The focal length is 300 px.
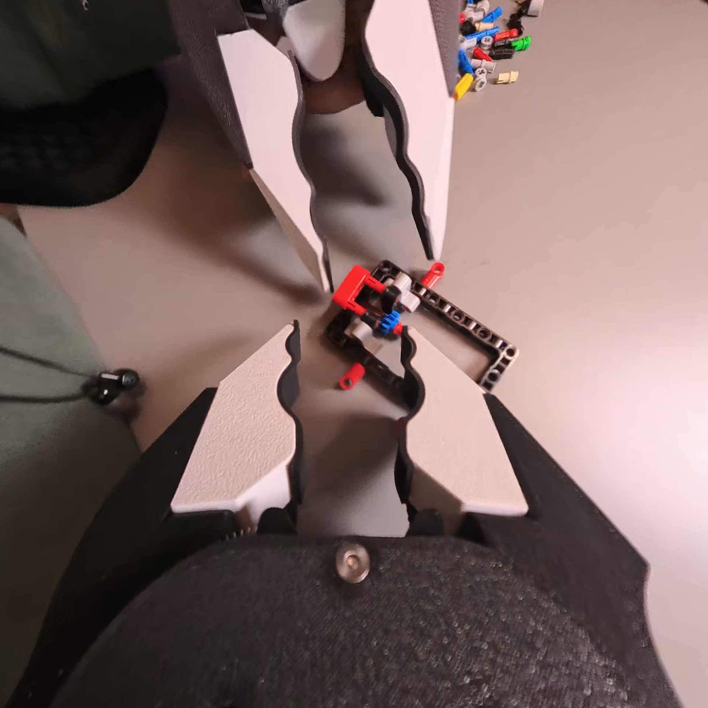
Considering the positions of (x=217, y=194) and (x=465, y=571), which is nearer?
(x=465, y=571)

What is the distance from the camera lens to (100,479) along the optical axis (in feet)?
0.47

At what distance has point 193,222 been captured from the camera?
0.20 metres

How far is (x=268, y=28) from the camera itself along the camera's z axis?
119mm

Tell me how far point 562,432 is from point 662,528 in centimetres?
5.5

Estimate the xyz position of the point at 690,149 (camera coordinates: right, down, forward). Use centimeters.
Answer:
(19.6, -11.9, 17.3)

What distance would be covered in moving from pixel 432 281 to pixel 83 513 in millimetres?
200

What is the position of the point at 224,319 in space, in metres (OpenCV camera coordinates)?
(-0.080, -0.021, 0.185)

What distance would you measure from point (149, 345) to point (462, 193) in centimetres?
21.7

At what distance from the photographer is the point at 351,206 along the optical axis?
192mm

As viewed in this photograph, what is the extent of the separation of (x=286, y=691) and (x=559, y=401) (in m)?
0.16

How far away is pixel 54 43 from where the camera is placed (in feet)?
0.55

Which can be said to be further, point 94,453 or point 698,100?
point 698,100

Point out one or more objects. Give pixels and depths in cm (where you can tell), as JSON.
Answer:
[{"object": "black cord toggle", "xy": [115, 383]}, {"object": "blue gear", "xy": [389, 320], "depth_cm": 15.3}]

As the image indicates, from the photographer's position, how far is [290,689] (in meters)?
0.04

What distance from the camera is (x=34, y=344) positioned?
153 mm

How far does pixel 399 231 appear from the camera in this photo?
7.24 inches

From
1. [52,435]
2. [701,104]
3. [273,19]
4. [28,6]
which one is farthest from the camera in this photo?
[701,104]
